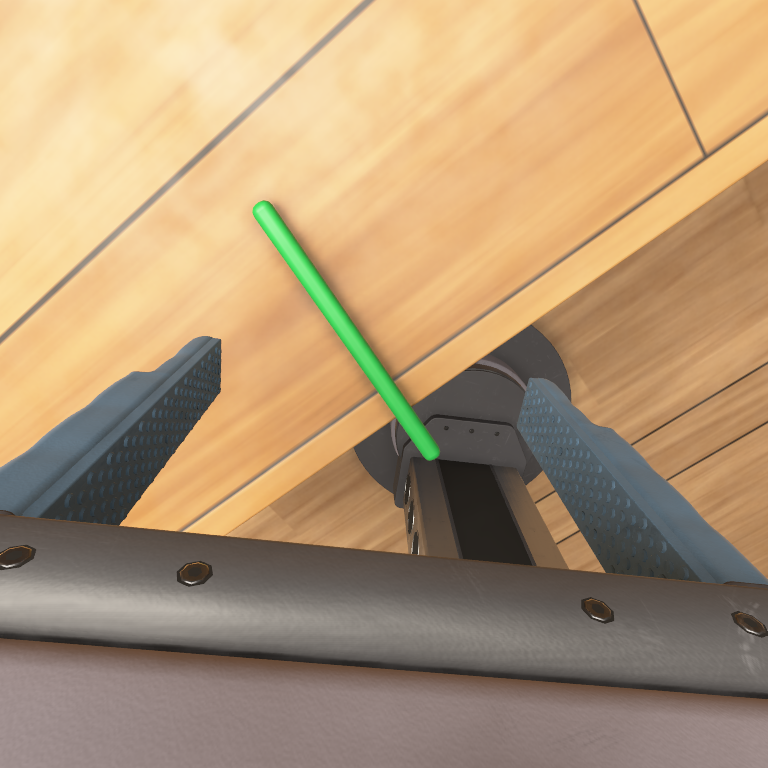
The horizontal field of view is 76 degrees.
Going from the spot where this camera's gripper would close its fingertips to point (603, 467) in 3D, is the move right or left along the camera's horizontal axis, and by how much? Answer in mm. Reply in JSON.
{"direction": "right", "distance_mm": 67}

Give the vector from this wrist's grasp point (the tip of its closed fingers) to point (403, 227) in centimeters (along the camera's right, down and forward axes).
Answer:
(1.3, -7.5, 2.6)

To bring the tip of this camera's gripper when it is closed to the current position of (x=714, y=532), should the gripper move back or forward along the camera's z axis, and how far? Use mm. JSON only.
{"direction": "back", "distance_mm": 93}

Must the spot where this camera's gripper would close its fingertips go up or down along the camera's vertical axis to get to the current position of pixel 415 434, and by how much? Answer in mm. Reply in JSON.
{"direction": "down", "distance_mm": 27}

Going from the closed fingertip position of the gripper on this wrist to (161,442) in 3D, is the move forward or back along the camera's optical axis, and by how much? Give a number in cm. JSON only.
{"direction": "back", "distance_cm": 6.3}

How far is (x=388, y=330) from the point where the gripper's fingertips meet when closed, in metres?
0.053

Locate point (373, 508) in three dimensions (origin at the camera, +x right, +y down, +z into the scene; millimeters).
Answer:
(-25, 301, 1180)

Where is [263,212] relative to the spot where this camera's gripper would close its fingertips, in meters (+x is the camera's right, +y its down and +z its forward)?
(-0.051, -0.078, 0.012)

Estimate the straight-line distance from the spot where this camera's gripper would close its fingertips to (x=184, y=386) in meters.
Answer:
0.078

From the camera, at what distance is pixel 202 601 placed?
6.4 centimetres

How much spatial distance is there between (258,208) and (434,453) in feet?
0.502

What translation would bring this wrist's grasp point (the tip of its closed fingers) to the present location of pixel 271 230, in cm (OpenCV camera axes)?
(-4.8, -7.0, 1.5)

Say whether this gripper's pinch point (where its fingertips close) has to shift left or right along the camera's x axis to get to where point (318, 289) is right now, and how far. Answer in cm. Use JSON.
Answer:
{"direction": "left", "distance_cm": 2.8}

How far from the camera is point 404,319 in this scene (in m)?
0.251

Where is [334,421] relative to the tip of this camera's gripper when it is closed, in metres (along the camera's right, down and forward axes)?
(-0.024, 0.021, 0.063)

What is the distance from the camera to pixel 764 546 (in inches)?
49.43

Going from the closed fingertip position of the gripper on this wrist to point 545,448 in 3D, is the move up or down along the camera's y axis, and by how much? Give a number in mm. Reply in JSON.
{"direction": "down", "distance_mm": 24}

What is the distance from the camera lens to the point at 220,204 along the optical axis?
0.228 metres
